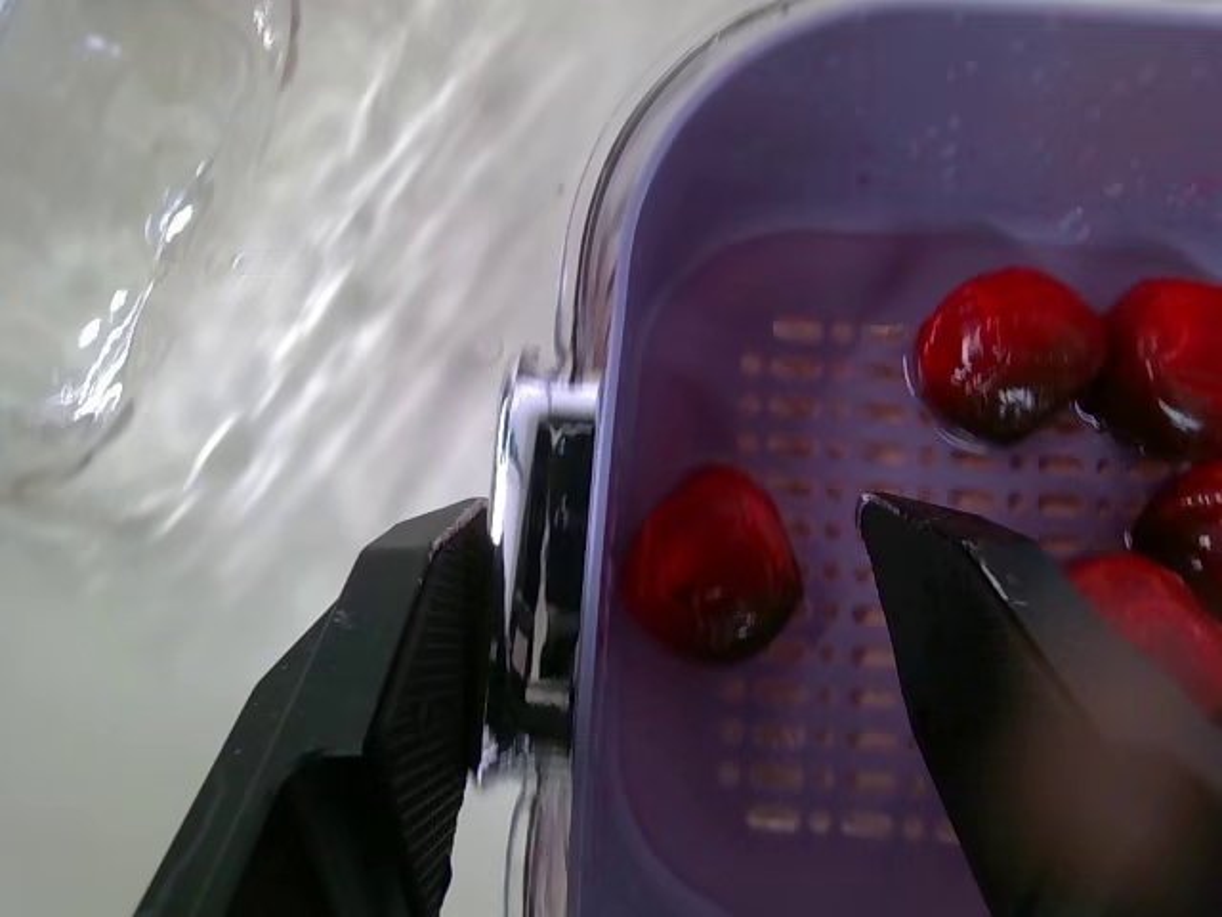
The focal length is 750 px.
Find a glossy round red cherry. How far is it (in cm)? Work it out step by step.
Pixel: (711, 583)
Opposite edges: (654, 508), (777, 631)
Apparent size = sqrt((777 - 654)^2 + (631 - 508)^2) = 174 px
Physical size ≈ 2.8 cm
Distance from the camera = focal length * physical size / apparent size = 750 * 2.8 / 174 = 12.1 cm
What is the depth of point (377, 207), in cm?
16.5
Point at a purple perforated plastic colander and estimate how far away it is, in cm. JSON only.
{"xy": [871, 157], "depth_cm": 12.1}
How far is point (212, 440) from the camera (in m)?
0.162
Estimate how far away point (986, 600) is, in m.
0.070
